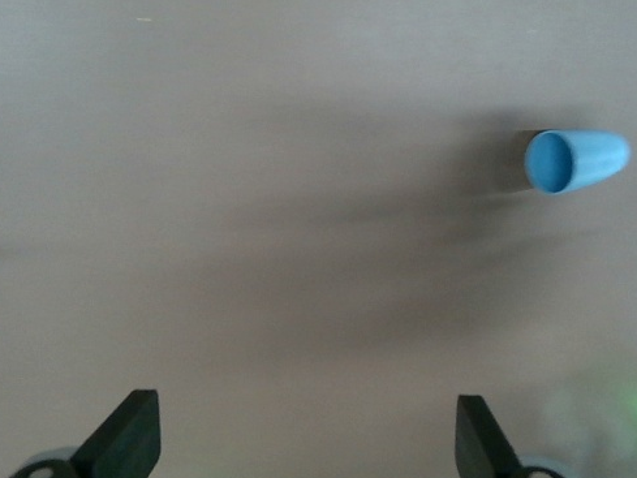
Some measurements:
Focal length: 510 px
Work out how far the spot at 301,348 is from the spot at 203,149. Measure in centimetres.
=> 26.7
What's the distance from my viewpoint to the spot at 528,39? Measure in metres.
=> 0.585
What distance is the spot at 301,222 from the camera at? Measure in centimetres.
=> 57.2
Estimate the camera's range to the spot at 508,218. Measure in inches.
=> 25.8
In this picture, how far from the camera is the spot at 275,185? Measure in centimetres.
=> 55.1
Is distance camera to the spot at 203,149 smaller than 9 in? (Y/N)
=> N
